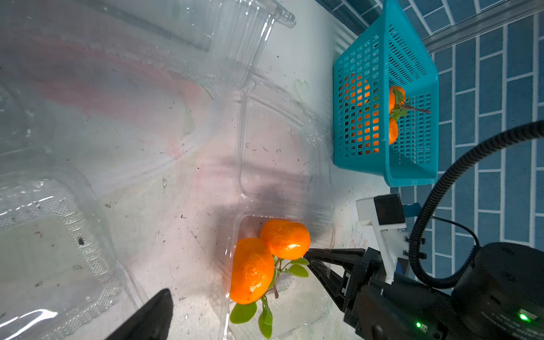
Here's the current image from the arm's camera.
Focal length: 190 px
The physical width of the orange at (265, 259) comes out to 4.4 centimeters.
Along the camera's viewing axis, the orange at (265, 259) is 19.9 centimeters out.
